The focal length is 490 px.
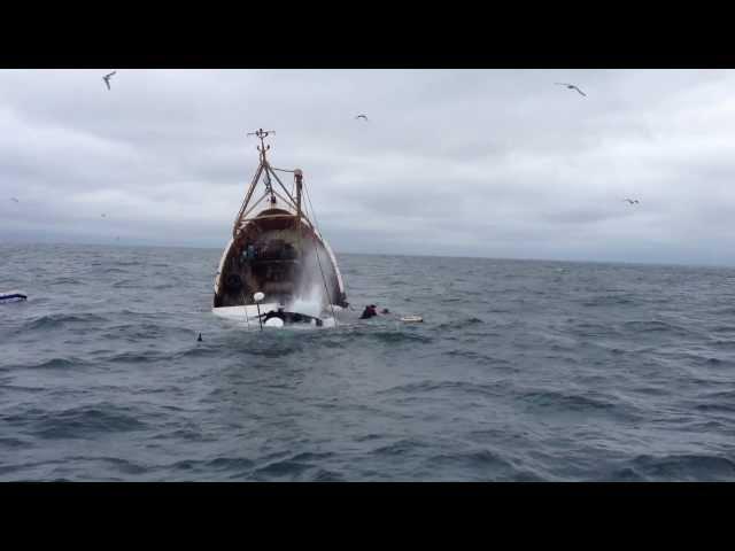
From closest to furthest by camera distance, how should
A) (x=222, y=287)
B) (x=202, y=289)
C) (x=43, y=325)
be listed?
(x=43, y=325) → (x=222, y=287) → (x=202, y=289)

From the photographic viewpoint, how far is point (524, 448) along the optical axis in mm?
8891

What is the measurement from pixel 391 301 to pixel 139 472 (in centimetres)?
2714

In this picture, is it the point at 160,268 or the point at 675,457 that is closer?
the point at 675,457

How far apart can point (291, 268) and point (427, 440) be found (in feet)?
62.7

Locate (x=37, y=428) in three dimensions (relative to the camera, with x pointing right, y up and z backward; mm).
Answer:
(-6468, -3004, -9531)

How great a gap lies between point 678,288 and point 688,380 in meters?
48.2

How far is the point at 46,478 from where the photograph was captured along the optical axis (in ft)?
24.6

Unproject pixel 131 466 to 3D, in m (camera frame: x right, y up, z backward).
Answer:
(-3.87, -3.14, -7.98)

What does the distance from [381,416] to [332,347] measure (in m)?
7.40

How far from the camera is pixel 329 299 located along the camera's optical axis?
25359 millimetres

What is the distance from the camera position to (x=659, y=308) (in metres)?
32.1

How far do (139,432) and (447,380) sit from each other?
26.0ft

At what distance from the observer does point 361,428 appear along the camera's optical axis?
983cm

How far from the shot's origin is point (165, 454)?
843 centimetres

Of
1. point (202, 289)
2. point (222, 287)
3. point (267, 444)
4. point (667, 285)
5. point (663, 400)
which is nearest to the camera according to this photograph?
point (267, 444)

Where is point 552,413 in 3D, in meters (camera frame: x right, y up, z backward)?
(4.16, -3.10, -10.91)

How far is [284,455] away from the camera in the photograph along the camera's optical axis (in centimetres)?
848

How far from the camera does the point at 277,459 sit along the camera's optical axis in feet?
27.1

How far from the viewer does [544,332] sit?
22.0 m

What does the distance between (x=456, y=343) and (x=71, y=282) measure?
108ft

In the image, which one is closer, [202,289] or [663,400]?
[663,400]

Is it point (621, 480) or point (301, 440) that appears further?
point (301, 440)
